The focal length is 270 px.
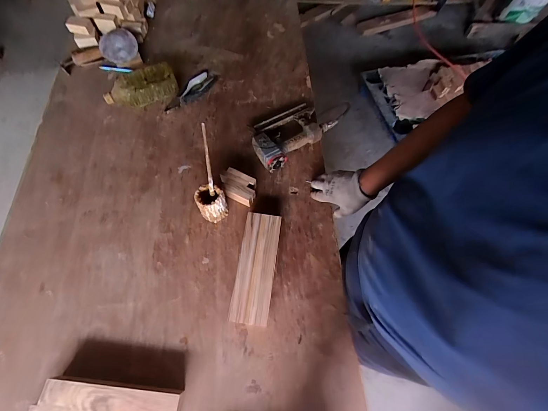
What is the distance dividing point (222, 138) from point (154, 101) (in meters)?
0.246

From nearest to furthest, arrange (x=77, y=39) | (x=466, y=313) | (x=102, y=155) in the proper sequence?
1. (x=466, y=313)
2. (x=102, y=155)
3. (x=77, y=39)

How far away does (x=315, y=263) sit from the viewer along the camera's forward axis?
0.669 meters

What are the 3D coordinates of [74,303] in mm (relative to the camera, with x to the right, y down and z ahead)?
(-443, 217, 602)

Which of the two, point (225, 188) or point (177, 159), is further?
point (177, 159)

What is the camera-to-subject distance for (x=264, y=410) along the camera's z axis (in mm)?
538

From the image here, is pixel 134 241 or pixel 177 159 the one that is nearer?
pixel 134 241

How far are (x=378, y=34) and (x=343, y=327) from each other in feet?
7.053

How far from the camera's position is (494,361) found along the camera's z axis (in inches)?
7.50

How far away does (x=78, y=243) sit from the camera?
2.169ft

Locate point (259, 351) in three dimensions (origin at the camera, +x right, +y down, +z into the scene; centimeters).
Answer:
(-3.2, 31.9, 59.0)

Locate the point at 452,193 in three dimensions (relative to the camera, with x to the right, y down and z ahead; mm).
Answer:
(168, -12, 255)

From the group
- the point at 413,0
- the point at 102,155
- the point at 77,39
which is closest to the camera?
the point at 102,155

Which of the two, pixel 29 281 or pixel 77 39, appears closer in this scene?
pixel 29 281

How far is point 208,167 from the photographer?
59.7 centimetres

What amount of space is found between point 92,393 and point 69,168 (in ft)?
1.770

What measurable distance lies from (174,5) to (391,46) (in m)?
1.638

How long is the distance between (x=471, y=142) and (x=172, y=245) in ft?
2.051

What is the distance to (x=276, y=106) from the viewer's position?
2.855 ft

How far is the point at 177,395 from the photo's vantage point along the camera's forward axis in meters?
0.515

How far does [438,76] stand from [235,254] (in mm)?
1739

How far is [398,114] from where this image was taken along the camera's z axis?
5.353ft

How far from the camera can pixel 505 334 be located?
0.183 meters
